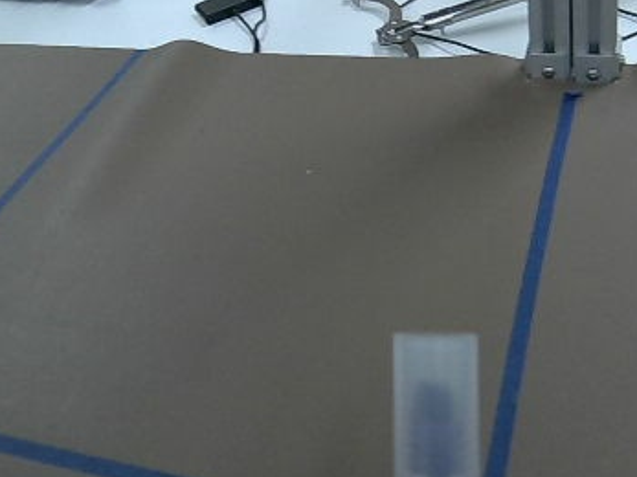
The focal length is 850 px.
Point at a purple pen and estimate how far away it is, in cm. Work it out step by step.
Pixel: (435, 367)
Edge pixels: (394, 468), (477, 467)
Size in the image = √((477 − 394)² + (468 − 467)²) = 83 px
Physical size ≈ 1.6 cm
Distance = focal length × physical size / size in the image = 850 × 1.6 / 83 = 16.4 cm
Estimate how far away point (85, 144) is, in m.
0.681
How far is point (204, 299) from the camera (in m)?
0.523
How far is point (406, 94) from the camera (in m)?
0.666
